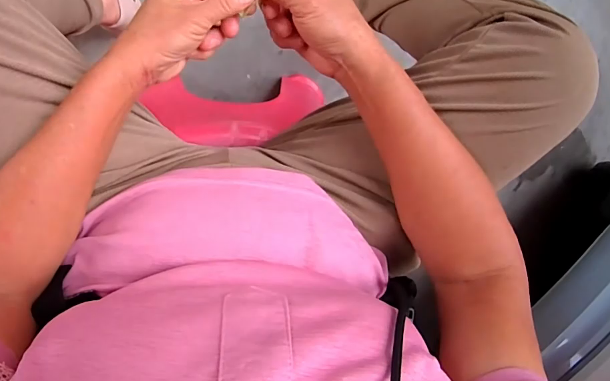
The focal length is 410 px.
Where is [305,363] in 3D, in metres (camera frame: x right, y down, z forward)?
(0.004, 0.085, 0.192)

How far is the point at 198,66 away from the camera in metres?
0.621

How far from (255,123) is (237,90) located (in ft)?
0.658

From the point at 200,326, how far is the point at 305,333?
0.180 ft

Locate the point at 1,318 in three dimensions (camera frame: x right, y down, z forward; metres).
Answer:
(-0.195, 0.091, 0.209)

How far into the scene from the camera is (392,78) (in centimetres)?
29.3

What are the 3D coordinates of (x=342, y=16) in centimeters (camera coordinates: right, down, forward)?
(3.1, -12.3, 27.8)

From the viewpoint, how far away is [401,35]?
450 mm

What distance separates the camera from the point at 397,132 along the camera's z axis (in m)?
0.303

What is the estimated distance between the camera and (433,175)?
301mm

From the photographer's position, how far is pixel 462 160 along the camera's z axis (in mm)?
299

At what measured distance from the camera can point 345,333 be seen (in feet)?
0.689

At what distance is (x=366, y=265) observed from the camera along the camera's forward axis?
1.082 ft

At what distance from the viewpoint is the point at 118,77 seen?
25.1 cm

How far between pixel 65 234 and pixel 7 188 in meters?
0.057
